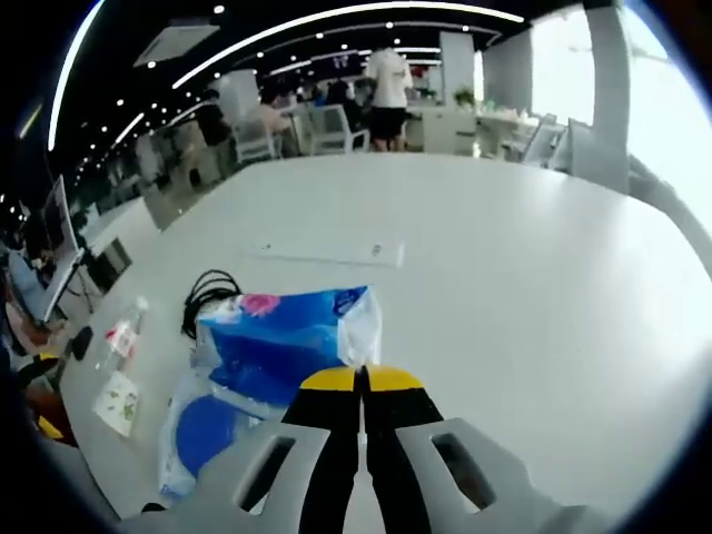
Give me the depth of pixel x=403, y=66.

172.0 cm.

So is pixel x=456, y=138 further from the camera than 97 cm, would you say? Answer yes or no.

Yes.

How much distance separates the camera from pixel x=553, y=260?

29.5 cm.

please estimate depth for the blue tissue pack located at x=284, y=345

12.2 cm.

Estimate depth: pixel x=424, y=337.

23.9 cm.

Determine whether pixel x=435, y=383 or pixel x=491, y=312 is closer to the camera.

Pixel x=435, y=383.

